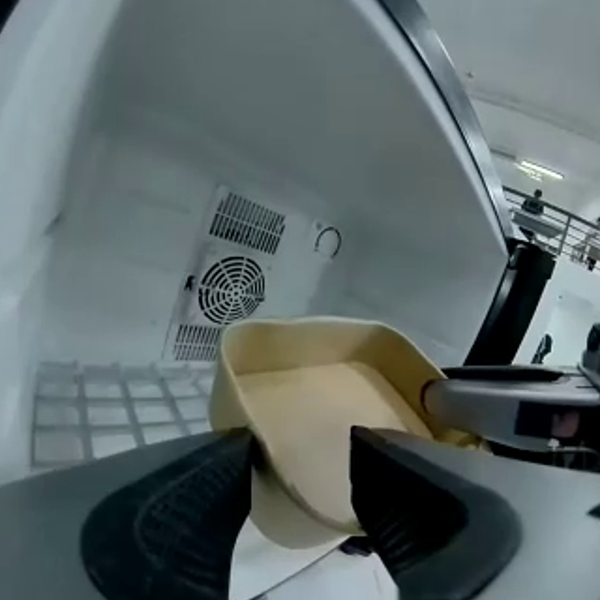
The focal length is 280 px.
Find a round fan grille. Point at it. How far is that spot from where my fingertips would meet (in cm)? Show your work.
Where the fingertips would meet: at (318, 417), depth ~ 11.0 cm
Round fan grille: at (231, 285), depth ~ 29.5 cm
Ahead = object depth - fingertip depth = 29.5 - 11.0 = 18.5 cm
Right of the fingertips ~ -8.0 cm
Down from the fingertips ~ -5.5 cm
Straight-line distance = sqrt(ahead**2 + right**2 + down**2) = sqrt(18.5**2 + (-8.0)**2 + (-5.5)**2) = 20.9 cm
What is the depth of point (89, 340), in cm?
22.6
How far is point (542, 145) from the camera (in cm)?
397.2
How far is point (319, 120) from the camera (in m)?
0.15
